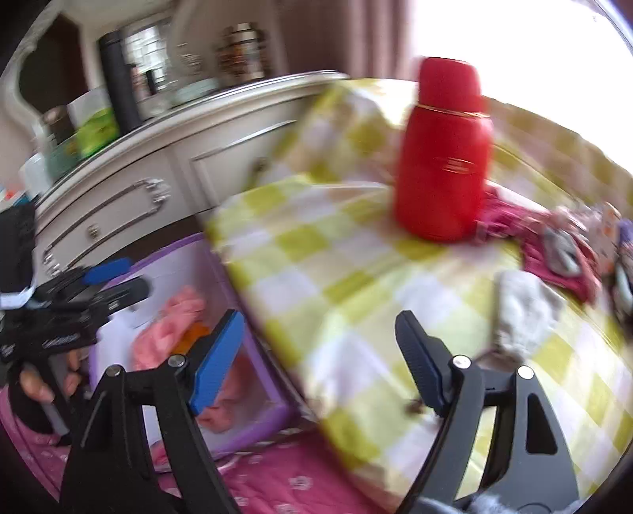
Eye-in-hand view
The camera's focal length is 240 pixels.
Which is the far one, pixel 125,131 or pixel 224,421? Pixel 125,131 is the more distant one.
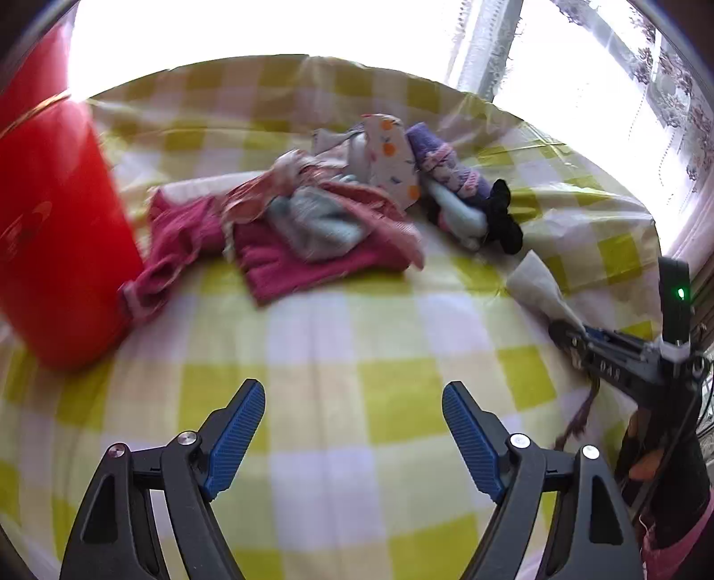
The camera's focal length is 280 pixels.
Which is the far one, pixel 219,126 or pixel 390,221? Pixel 219,126 is the more distant one.
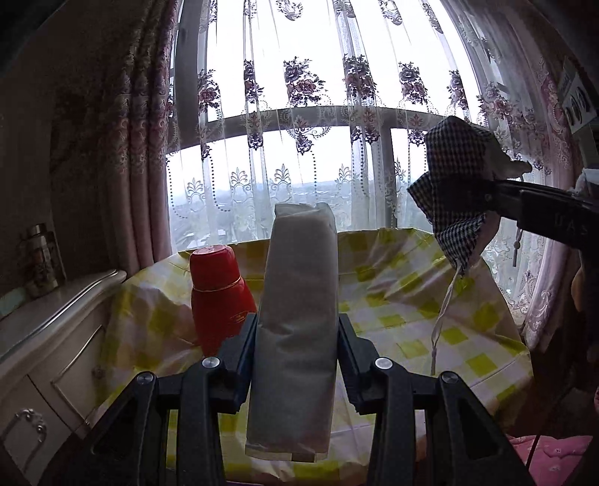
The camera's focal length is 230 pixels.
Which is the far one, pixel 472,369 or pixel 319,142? Pixel 319,142 is the more distant one.
